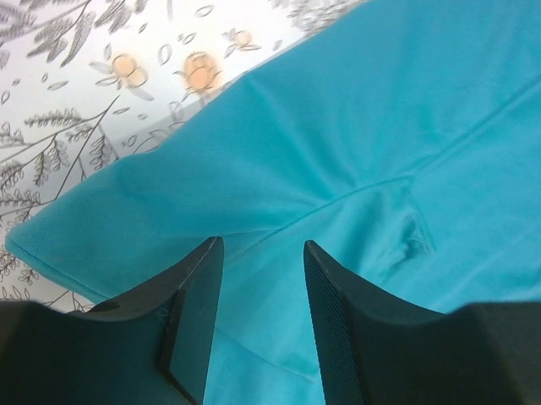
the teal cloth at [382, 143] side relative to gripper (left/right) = right
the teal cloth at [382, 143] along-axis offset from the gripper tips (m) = 0.09
